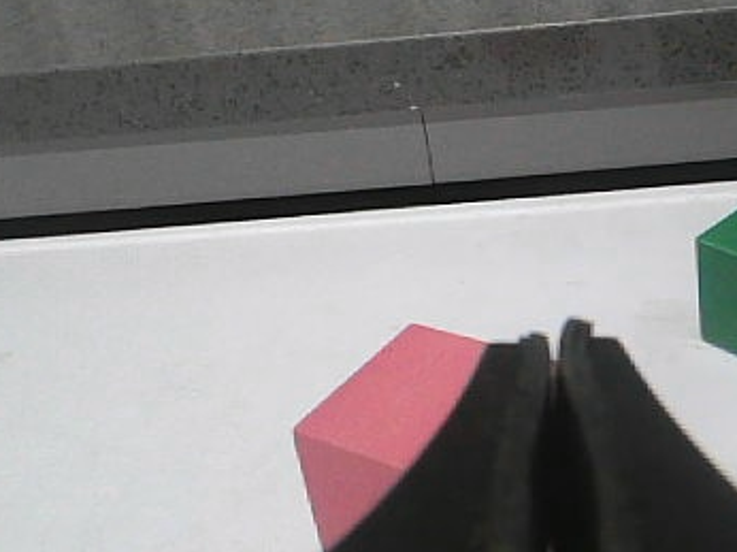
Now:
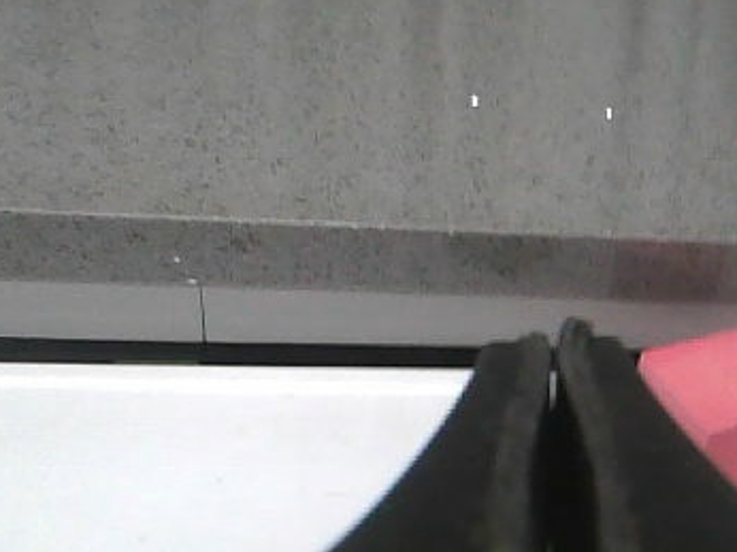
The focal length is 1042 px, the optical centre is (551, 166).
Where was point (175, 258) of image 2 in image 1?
[396, 84]
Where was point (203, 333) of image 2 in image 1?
[432, 175]
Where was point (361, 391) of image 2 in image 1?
[591, 205]
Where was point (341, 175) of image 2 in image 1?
out of view
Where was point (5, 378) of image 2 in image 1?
[257, 228]
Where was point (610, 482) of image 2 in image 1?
on the gripper
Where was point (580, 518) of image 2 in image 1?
on the gripper
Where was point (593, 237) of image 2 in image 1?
out of view
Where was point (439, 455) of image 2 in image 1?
on the gripper
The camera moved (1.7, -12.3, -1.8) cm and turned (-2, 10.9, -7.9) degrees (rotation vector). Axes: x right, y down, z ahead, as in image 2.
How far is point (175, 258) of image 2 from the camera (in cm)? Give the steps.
In image 1: (396, 84)
Lens distortion: small
Corrected for the turn = (396, 84) rotated by (2, -10.9, 7.9) degrees = (201, 7)
Disparity in y = 7 - 258 = -251 px
Pixels from centre = 7 - 166 = -159 px
Depth = (focal length * move down - pixels from centre * move ahead) / disparity = (1042 * (-12.3) - (-159) * (-1.8)) / (-251) = (-12816.6 - 286.2) / (-251) = -13102.8 / (-251) = 52.2 cm
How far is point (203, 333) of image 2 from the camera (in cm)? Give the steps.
In image 1: (432, 175)
Lens distortion: small
Corrected for the turn = (432, 175) rotated by (2, -10.9, 7.9) degrees = (227, 107)
Disparity in y = 107 - 333 = -226 px
Pixels from centre = 107 - 166 = -59 px
Depth = (focal length * move down - pixels from centre * move ahead) / disparity = (1042 * (-12.3) - (-59) * (-1.8)) / (-226) = (-12816.6 - 106.2) / (-226) = -12922.8 / (-226) = 57.2 cm
